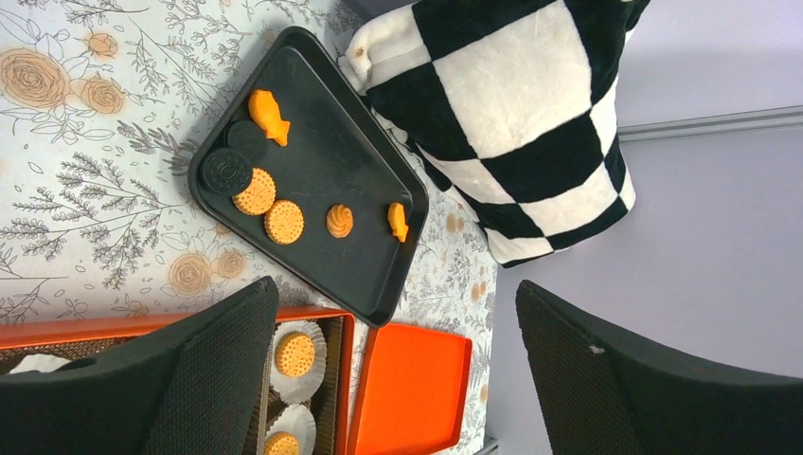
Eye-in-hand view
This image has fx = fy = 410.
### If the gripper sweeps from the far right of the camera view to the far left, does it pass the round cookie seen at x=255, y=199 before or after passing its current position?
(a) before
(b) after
b

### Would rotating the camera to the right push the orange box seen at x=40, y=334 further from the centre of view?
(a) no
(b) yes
b

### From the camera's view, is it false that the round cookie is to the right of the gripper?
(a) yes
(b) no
a

